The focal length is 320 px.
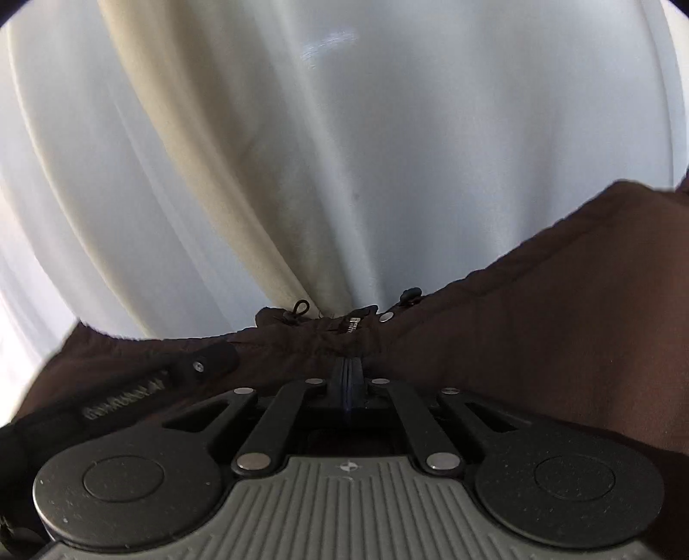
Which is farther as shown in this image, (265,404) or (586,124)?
(586,124)

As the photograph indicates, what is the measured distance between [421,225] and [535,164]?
4.32 inches

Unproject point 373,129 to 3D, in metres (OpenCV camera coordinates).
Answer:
(0.022, -0.121, 0.220)

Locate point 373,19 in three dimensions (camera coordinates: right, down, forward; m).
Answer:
(0.021, -0.201, 0.174)

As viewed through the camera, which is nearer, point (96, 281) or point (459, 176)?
point (459, 176)

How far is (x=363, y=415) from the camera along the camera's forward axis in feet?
0.297

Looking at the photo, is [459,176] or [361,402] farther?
[459,176]

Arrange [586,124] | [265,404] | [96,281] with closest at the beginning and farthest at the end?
[265,404] → [586,124] → [96,281]

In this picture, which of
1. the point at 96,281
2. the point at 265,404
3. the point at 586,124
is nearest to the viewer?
the point at 265,404

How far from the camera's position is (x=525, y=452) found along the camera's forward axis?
5.3cm

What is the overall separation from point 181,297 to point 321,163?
0.211 m

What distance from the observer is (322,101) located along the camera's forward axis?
21.3cm

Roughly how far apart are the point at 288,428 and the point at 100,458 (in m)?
0.044

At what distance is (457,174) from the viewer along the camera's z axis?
0.744 ft

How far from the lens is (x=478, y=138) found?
210 mm

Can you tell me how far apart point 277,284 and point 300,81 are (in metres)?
0.178

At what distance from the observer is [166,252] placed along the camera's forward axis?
29.3 centimetres

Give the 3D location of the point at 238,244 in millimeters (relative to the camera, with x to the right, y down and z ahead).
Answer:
(-91, -39, 266)

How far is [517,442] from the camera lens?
0.185 ft

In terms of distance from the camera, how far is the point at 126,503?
3.6 cm

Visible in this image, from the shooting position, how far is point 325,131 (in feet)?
0.740

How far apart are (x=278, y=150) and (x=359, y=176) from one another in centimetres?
6.9

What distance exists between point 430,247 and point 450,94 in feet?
0.410
